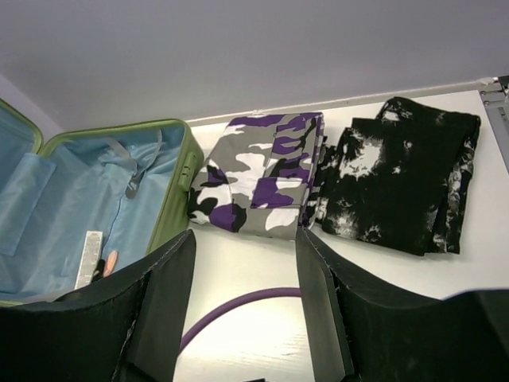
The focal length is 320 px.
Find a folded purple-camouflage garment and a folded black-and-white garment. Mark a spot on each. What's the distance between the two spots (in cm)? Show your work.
Folded purple-camouflage garment: at (266, 171), depth: about 63.5 cm
Folded black-and-white garment: at (402, 171), depth: about 54.4 cm
Offset across the image: about 23.2 cm
Depth offset = 63.5 - 54.4 = 9.1 cm
Distance = sqrt(offset across the image^2 + depth offset^2) = sqrt(23.2^2 + 9.1^2) = 24.9 cm
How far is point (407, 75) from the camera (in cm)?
67.0
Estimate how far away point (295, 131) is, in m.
0.65
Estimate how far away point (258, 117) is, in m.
0.72
